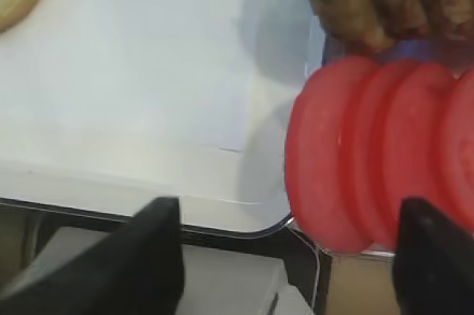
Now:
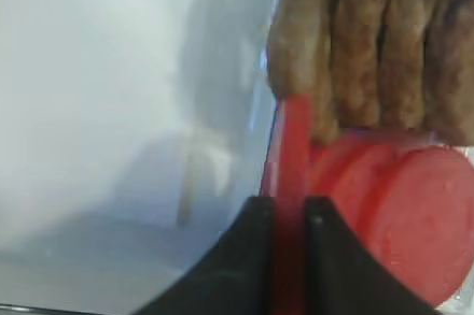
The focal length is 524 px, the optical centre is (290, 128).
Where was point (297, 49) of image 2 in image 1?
out of view
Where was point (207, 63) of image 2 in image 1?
[270, 7]
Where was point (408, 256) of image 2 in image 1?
out of view
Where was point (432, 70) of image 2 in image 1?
out of view
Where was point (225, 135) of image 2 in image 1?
[293, 73]
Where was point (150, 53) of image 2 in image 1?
[220, 3]
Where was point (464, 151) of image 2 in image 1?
out of view
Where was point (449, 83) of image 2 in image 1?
out of view
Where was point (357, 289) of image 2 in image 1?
on the gripper
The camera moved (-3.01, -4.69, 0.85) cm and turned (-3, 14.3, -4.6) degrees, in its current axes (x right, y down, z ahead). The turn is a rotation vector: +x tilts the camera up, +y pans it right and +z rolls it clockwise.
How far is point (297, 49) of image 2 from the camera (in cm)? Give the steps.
In image 1: out of view, so can't triangulate
Depth by eye ≈ 15.9 cm
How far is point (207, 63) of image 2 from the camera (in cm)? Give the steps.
In image 1: (270, 7)
Lens distortion: small
Without the rotation = (270, 7) rotated by (3, -14.3, 4.6) degrees = (145, -35)
Parallax in y = -35 - 63 = -98 px
Pixels from centre = -35 - 128 = -163 px
Depth = (focal length * move down - pixels from centre * move ahead) / parallax = (524 * (-4.69) - (-163) * 0.85) / (-98) = (-2457.56 - (-138.55)) / (-98) = -2319.01 / (-98) = 23.7 cm
